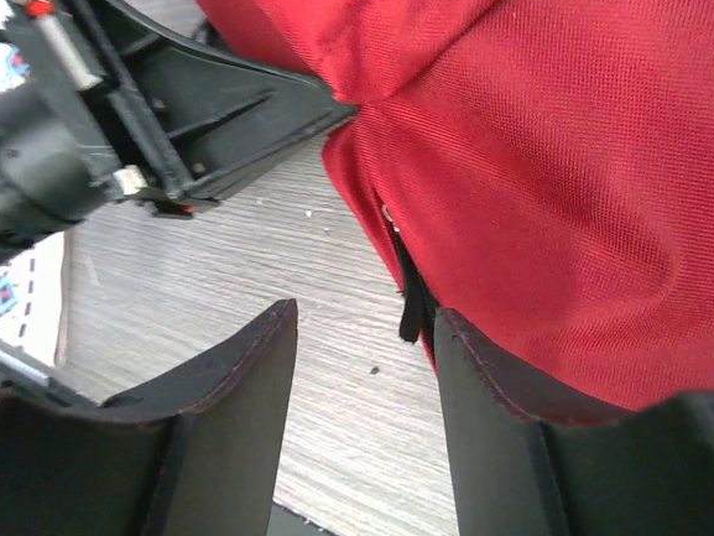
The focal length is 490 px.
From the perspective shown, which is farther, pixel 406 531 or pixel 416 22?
pixel 406 531

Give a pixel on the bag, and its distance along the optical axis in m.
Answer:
[569,147], 0.148 m

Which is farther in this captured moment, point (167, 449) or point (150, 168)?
point (150, 168)

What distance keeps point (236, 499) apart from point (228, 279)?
0.708 ft

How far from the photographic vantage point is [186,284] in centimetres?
31.2

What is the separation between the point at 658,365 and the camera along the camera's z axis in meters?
0.16

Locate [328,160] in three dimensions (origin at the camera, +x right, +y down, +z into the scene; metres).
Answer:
(-0.013, -0.049, 0.221)

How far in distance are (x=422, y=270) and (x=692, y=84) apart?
112 millimetres

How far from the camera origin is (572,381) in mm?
173

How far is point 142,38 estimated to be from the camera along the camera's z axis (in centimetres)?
19.0

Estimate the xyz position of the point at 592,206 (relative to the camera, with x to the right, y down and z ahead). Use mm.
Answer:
(75, -20, 151)

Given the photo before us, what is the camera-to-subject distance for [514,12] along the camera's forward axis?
14.3 cm

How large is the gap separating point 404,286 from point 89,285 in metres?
0.27

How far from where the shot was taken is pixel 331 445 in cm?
26.7

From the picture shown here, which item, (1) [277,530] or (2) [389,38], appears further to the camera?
(1) [277,530]

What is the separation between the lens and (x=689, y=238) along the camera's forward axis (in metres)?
0.14

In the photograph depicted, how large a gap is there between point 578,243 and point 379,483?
165 mm

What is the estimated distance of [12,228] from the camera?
19.8cm
